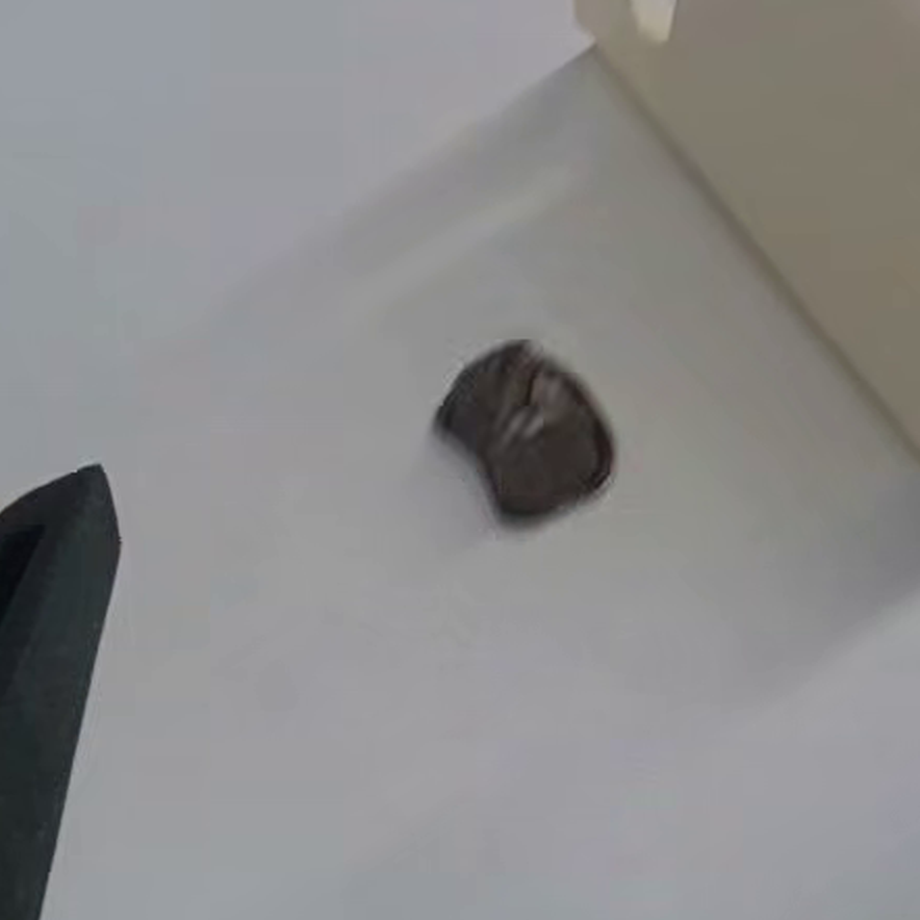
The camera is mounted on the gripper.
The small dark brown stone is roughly 2.5cm across.
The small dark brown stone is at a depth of 25.7cm.
